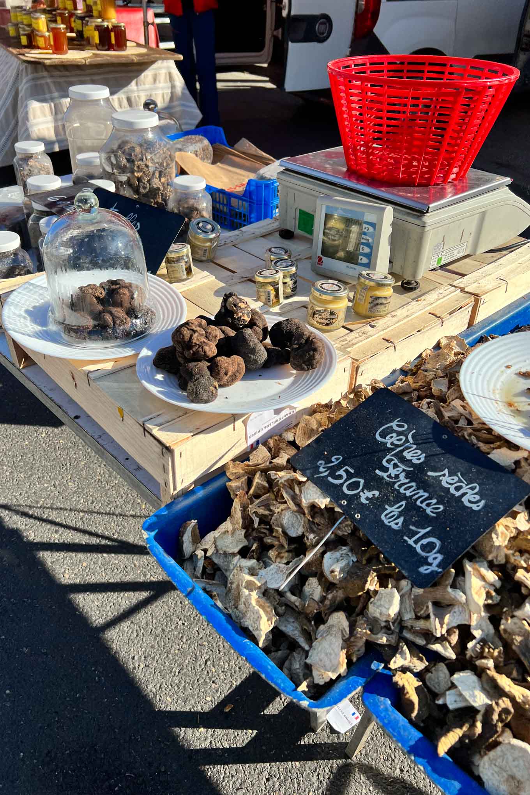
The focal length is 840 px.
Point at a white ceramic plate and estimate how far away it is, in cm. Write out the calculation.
Pixel: (247, 388)
Opposite edges: (139, 378), (328, 380)
Span in pixels = sqrt((328 - 139)^2 + (380 - 378)^2) = 189 px
Real span ≈ 26.3 cm
Depth = focal length * real span / span in pixels = 840 * 26.3 / 189 = 116.9 cm
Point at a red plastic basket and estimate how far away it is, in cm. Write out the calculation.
Pixel: (416, 113)
Opposite edges: (338, 123), (504, 103)
Span in pixels = sqrt((504 - 338)^2 + (123 - 103)^2) = 167 px
Real span ≈ 28.1 cm
Depth = focal length * real span / span in pixels = 840 * 28.1 / 167 = 141.3 cm
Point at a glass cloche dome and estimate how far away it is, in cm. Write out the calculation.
Pixel: (96, 275)
Opposite edges: (80, 191), (112, 345)
Span in pixels = sqrt((112 - 80)^2 + (345 - 191)^2) = 157 px
Real span ≈ 24.9 cm
Depth = focal length * real span / span in pixels = 840 * 24.9 / 157 = 133.2 cm
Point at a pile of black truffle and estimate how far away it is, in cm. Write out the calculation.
Pixel: (234, 348)
Opposite edges: (152, 361), (316, 335)
Span in pixels = sqrt((316 - 152)^2 + (361 - 335)^2) = 166 px
Real span ≈ 23.1 cm
Depth = focal length * real span / span in pixels = 840 * 23.1 / 166 = 116.9 cm
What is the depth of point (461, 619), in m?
1.00
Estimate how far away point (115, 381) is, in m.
1.20
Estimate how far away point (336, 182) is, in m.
1.49
